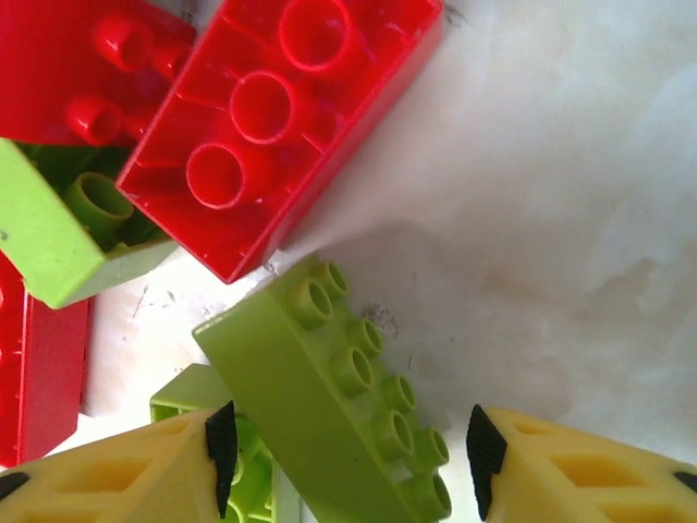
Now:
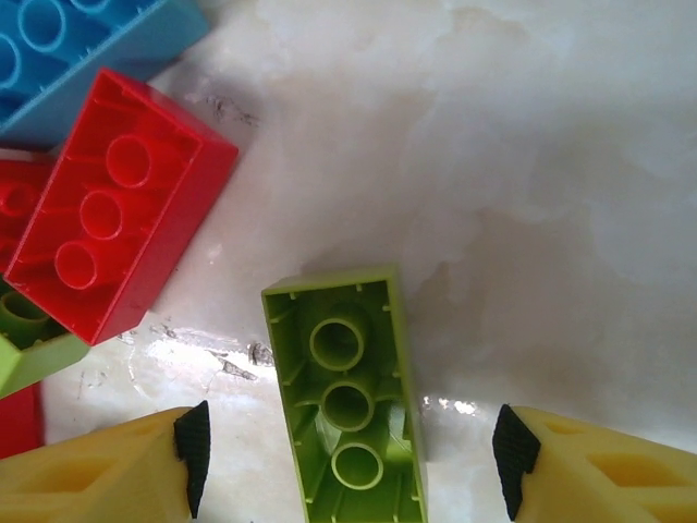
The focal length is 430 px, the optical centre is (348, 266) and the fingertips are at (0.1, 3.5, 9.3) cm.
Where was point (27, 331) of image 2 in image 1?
[107, 228]
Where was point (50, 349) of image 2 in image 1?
[135, 257]
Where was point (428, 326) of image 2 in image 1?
[600, 330]
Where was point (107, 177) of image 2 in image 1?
[278, 52]
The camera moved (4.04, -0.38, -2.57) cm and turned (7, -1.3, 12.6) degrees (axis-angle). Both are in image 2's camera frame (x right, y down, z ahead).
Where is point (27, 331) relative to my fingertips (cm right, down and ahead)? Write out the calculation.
In image 1: (107, 228)
Lens distortion: small
Corrected for the turn = (107, 228) rotated by (-7, 1.3, -12.6) degrees = (122, 332)
Disparity in x = 122 − 27 = 95 px
Pixels from centre = 122 − 348 = -226 px
Depth = (focal length × move right − pixels from centre × move ahead) ÷ disparity = (430 × 4.04 − (-226) × (-2.57)) ÷ 95 = (1737.2 − 580.82) ÷ 95 = 1156.38 ÷ 95 = 12.2 cm
Right of the camera = (x − centre x) × depth ÷ focal length = (27 − 348) × 12.2 ÷ 430 = -9.1 cm
Down from the camera = (y − centre y) × depth ÷ focal length = (331 − 266) × 12.2 ÷ 430 = 1.8 cm
From the fingertips = (right, down, depth) − fingertips = (-9.1, 1.8, 12.2) − (0.1, 3.5, 9.3) = (-9.2, -1.7, 2.9) cm
Between the fingers? no
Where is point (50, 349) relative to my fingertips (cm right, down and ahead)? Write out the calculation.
In image 1: (135, 257)
Lens distortion: small
Corrected for the turn = (135, 257) rotated by (-7, 1.3, -12.6) degrees = (154, 355)
Disparity in x = 154 − 50 = 104 px
Pixels from centre = 154 − 348 = -194 px
Depth = (focal length × move right − pixels from centre × move ahead) ÷ disparity = (430 × 4.04 − (-194) × (-2.57)) ÷ 104 = (1737.2 − 498.58) ÷ 104 = 1238.62 ÷ 104 = 11.9 cm
Right of the camera ≈ -8.4 cm
Down from the camera ≈ 2.3 cm
From the fingertips = (right, down, depth) − fingertips = (-8.4, 2.3, 11.9) − (0.1, 3.5, 9.3) = (-8.5, -1.2, 2.6) cm
Between the fingers? no
